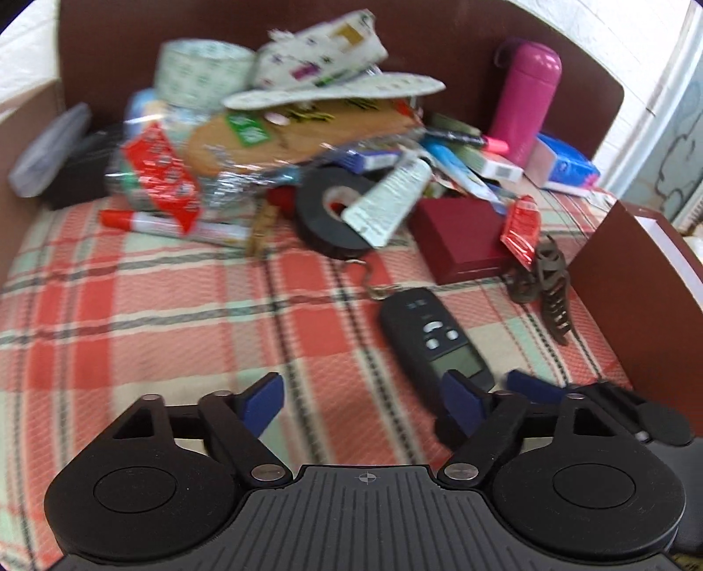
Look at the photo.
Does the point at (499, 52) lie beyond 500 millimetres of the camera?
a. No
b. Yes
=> a
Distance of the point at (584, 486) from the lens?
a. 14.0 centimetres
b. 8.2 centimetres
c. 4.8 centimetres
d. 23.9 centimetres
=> c
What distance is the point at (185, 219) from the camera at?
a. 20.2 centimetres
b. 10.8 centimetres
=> a
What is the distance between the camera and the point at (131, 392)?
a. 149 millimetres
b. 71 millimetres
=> a
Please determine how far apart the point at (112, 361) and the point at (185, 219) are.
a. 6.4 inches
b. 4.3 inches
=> b
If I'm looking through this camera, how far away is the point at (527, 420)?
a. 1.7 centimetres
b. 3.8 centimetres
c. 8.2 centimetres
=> c
